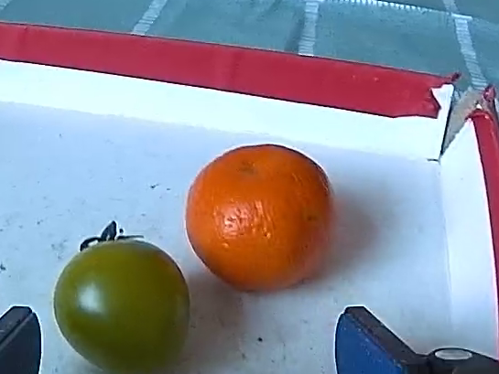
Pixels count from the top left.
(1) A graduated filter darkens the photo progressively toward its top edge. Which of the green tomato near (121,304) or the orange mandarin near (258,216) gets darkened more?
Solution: the orange mandarin
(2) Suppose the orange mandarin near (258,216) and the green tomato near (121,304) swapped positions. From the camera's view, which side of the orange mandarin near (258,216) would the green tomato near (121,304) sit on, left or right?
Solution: right
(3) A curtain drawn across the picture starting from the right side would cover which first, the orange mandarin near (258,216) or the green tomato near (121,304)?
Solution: the orange mandarin
